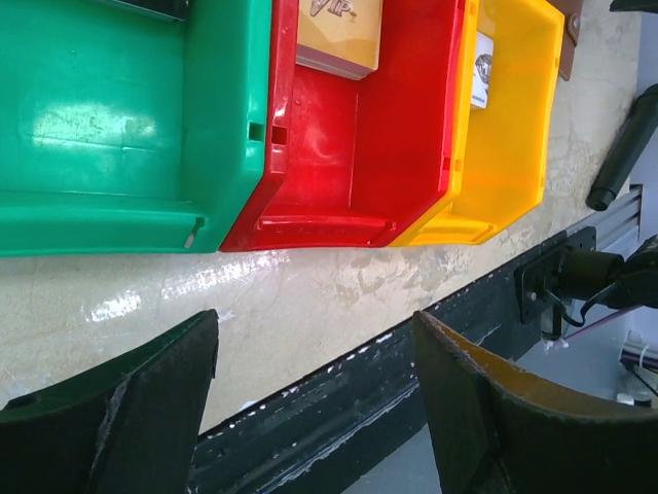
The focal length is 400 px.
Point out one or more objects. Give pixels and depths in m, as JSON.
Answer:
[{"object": "green bin", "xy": [104, 124], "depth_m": 0.188}]

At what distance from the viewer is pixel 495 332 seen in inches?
17.26

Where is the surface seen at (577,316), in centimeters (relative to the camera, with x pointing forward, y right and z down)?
(53.1, 32.3, 8.8)

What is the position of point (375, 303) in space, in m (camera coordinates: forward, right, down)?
(0.327, 0.033, 0.043)

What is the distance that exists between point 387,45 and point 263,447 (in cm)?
27.9

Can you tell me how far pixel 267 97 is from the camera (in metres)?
0.156

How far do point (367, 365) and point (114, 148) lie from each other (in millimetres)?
238

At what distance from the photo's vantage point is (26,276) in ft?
0.599

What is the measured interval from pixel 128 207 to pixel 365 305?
198 mm

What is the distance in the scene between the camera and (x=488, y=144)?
0.329 m

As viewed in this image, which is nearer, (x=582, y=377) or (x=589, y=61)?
(x=589, y=61)

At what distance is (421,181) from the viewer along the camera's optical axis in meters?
0.238

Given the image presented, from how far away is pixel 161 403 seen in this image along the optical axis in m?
0.096

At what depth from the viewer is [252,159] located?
155 millimetres

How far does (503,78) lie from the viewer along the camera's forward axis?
12.46 inches

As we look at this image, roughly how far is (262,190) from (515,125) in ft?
0.773

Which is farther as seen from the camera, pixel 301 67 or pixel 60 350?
pixel 301 67

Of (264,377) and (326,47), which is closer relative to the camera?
(326,47)
